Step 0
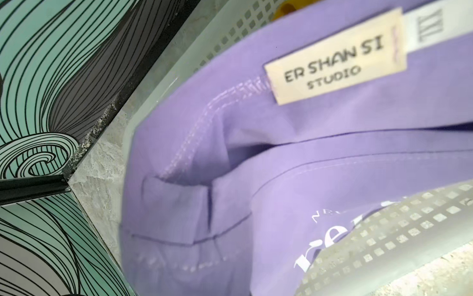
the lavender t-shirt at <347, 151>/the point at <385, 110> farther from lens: the lavender t-shirt at <347, 151>
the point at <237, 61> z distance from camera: 6.8 cm
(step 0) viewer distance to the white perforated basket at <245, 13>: 22.7 cm
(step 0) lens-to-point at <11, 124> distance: 29.4 cm
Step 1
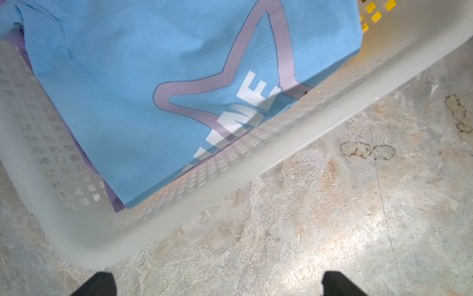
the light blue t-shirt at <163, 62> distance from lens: 19.0 cm
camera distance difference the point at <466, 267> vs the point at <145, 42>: 6.8 cm
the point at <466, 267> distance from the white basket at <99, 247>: 37.0 cm
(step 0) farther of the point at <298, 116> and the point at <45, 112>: the point at <45, 112>
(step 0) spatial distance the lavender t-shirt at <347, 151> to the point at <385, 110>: 2.4 cm
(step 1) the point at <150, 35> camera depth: 18.7 cm
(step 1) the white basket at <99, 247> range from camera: 14.8 cm
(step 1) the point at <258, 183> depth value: 25.3 cm
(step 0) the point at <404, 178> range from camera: 11.3 cm
